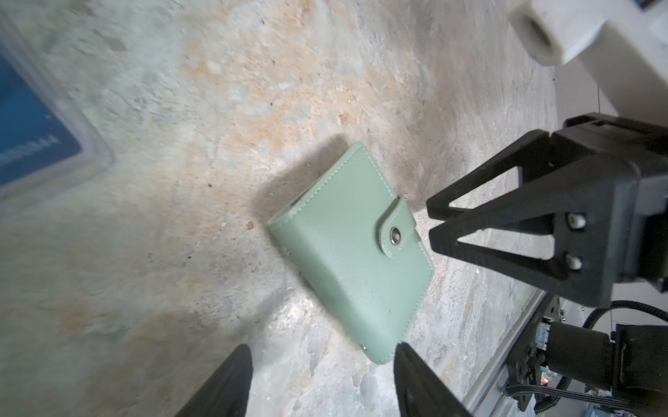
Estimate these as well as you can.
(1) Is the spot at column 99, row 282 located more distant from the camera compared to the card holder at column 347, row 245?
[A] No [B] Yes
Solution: [A]
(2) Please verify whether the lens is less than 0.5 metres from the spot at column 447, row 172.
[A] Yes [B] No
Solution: [A]
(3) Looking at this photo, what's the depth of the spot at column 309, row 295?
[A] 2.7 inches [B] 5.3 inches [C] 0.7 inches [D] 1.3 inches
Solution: [B]
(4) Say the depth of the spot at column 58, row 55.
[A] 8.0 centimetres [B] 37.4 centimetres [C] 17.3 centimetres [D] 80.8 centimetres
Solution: [A]
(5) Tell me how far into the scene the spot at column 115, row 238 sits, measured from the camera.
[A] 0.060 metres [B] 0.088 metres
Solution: [B]
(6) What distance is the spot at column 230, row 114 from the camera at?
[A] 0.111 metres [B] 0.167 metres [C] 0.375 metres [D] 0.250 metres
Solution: [A]
